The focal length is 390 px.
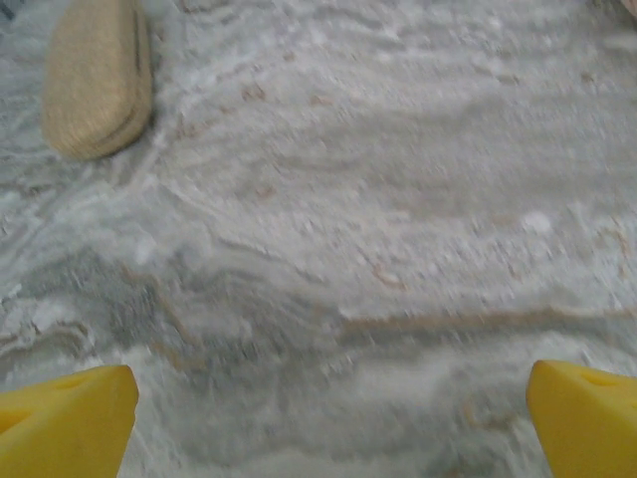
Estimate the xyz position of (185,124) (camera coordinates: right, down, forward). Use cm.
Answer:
(-8.1, -6.7, 22.8)

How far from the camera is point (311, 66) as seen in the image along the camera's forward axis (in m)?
0.229

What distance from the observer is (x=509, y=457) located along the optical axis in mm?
120

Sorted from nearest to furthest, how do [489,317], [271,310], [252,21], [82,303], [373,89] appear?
[489,317], [271,310], [82,303], [373,89], [252,21]

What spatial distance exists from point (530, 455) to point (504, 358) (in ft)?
0.096

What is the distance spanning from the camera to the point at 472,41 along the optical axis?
0.687ft

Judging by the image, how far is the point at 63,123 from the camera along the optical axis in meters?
0.211

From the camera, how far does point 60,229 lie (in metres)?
0.210

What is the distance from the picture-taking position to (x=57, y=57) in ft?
0.791

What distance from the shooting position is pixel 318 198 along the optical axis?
0.598 ft

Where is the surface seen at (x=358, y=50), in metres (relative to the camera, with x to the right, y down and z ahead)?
(0.021, -0.110, 0.226)

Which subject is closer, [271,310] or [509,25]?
[271,310]

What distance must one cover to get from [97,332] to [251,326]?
0.244ft

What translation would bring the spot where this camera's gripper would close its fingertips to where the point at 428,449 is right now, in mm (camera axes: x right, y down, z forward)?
(33, 33, 33)

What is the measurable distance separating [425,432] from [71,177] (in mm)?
232

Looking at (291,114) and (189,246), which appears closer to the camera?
(189,246)

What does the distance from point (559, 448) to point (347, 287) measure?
9.0 centimetres

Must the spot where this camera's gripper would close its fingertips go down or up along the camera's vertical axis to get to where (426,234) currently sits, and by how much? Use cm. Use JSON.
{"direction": "up", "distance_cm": 3.7}

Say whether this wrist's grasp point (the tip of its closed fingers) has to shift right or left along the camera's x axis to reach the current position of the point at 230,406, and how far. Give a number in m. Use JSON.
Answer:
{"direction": "left", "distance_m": 0.036}

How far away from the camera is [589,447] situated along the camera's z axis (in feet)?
0.238

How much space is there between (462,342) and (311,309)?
58mm

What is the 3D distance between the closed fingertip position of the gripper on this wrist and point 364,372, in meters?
0.052

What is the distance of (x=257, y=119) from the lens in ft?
0.711

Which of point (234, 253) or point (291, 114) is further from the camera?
point (291, 114)

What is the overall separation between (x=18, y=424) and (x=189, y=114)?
7.90 inches

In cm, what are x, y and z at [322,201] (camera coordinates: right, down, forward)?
(0.0, -1.8, 18.1)

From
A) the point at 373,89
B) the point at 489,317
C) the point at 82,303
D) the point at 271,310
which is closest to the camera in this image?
the point at 489,317
